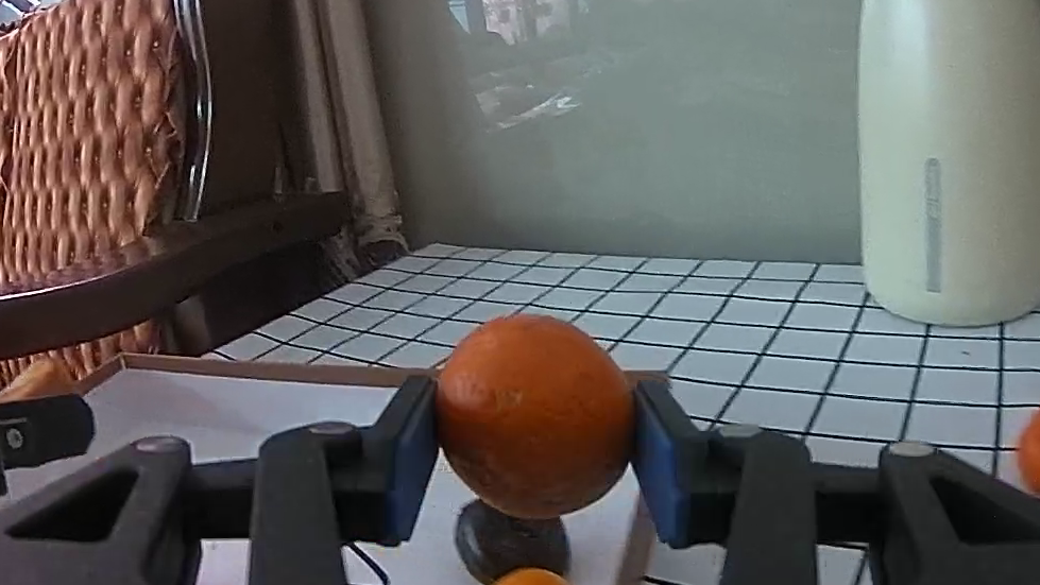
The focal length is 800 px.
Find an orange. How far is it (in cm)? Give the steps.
Pixel: (533, 406)
Edge pixels: (534, 315), (534, 517)
Apparent span = 517 − 315 = 202 px
Real span ≈ 3.4 cm
Distance = focal length × real span ÷ apparent span = 800 × 3.4 ÷ 202 = 13.5 cm
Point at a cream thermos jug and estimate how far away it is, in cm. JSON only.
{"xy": [953, 70], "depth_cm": 39.9}
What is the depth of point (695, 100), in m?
0.632
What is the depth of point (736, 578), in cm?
6.4
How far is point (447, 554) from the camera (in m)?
0.301
